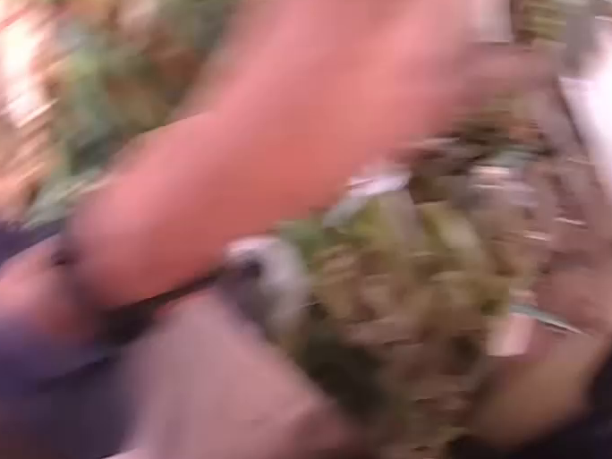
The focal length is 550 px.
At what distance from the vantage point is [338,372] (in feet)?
1.97

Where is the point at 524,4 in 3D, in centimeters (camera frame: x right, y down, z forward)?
(42.1, -40.9, 91.1)

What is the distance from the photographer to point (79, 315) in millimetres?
206

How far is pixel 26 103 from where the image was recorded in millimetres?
736

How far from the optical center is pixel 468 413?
63.1 centimetres

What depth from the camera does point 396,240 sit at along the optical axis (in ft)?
2.05

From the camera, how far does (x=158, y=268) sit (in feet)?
0.67

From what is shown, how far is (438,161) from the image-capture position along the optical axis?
839mm

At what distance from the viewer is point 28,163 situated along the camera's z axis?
30.75 inches

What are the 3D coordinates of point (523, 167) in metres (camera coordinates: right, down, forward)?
(0.359, -0.097, 0.847)

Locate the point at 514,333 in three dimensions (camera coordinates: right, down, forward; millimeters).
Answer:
(325, 159, 797)

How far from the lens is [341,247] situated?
62.0cm
